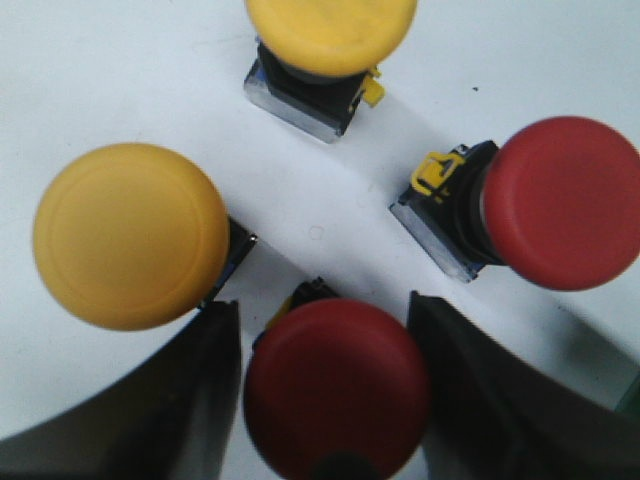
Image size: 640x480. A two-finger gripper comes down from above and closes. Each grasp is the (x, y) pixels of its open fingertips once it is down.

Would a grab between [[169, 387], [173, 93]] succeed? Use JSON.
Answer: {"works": true}

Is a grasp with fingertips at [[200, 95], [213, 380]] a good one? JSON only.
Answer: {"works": true}

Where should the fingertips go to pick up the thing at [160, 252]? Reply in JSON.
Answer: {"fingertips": [[148, 357], [176, 122]]}

